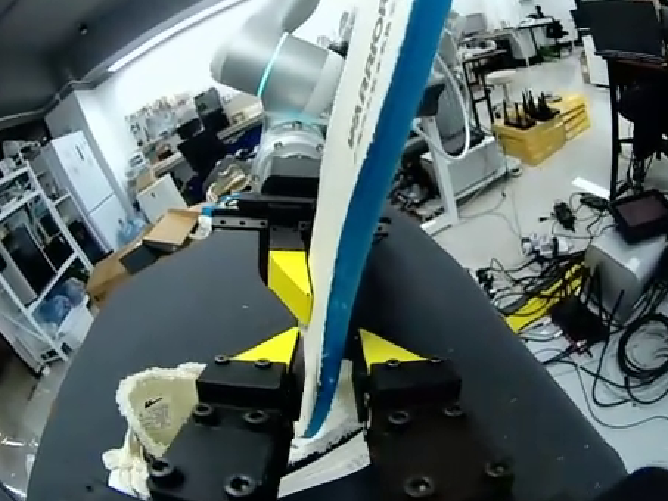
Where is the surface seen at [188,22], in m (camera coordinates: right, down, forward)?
(-2.145, -3.252, 3.256)

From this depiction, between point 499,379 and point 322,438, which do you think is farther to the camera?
point 499,379

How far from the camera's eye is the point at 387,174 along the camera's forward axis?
6.9cm

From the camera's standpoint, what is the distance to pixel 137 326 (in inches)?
17.91

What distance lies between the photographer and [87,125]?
3.17 metres

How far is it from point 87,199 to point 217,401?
4286 millimetres

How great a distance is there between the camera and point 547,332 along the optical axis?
0.82m

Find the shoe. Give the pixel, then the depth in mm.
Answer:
(157, 410), 147 mm

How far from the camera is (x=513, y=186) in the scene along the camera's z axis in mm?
1635

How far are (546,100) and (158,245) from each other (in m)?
2.66

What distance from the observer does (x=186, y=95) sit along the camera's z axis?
387.3 centimetres

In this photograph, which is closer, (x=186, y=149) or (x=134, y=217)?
(x=186, y=149)

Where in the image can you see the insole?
(381, 95)

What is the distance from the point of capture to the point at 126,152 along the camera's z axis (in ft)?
13.22

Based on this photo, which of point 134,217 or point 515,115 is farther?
point 134,217

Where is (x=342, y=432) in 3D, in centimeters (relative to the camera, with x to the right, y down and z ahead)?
(0.6, 11.1, 16.6)

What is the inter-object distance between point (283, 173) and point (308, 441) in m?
0.19

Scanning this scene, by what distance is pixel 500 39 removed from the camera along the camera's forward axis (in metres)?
4.05

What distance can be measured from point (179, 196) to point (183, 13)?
8.600 ft
